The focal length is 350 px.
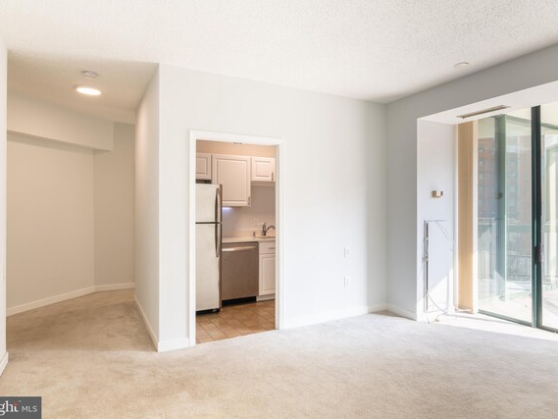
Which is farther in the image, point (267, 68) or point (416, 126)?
point (416, 126)

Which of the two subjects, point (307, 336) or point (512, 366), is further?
point (307, 336)

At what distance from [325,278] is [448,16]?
9.45 ft

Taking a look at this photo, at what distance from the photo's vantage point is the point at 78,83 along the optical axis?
398 centimetres

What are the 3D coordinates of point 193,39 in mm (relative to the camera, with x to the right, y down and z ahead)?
(-691, -1379, 2866)

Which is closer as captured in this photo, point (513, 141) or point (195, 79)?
point (195, 79)

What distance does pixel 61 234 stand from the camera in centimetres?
520

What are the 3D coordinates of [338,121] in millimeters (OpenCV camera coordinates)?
(739, -1087, 4300)

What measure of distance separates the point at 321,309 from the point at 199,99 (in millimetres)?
2709

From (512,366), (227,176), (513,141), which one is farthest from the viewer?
(227,176)

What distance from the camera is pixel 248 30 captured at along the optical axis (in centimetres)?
271

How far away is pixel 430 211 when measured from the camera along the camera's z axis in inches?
168

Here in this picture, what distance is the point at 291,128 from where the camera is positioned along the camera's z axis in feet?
13.1

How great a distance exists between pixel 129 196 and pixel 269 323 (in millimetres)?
3359

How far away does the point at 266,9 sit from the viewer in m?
2.40

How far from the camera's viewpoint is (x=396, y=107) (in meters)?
4.47

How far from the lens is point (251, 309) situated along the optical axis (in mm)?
4729

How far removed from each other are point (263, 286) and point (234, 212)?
1281 millimetres

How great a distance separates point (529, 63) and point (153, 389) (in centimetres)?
409

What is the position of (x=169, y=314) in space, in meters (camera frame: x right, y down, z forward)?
(-1.05, 1.00, 3.37)

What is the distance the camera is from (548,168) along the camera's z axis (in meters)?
3.86

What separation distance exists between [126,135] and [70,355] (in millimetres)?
3759

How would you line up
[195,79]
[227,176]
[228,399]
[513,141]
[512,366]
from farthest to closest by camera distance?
[227,176] → [513,141] → [195,79] → [512,366] → [228,399]
